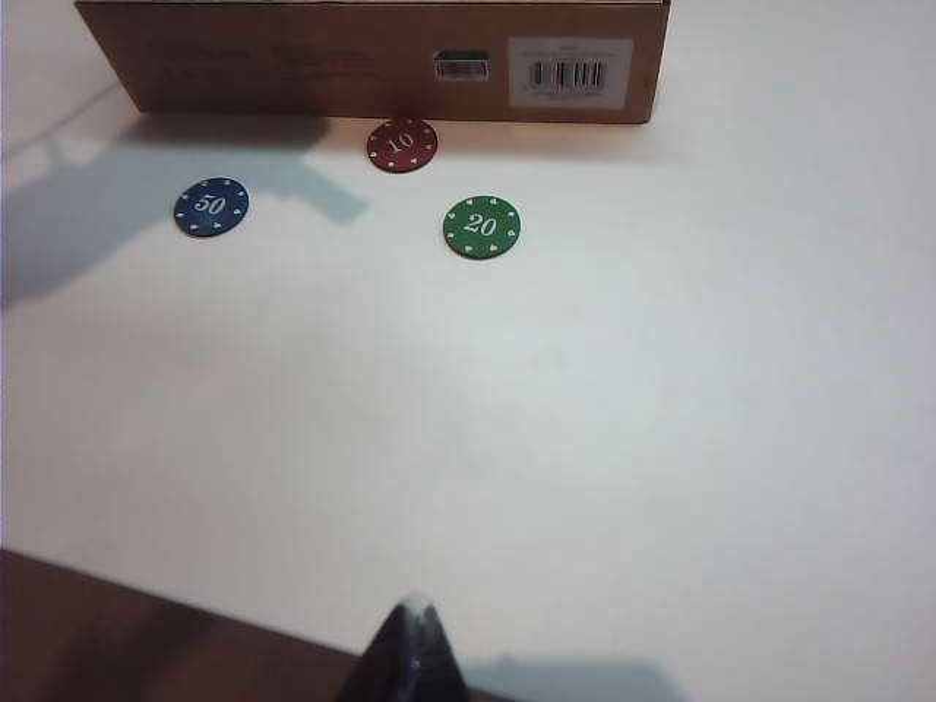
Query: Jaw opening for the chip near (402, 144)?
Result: 3.9 cm
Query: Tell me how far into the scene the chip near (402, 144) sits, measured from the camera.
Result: 36.0 cm
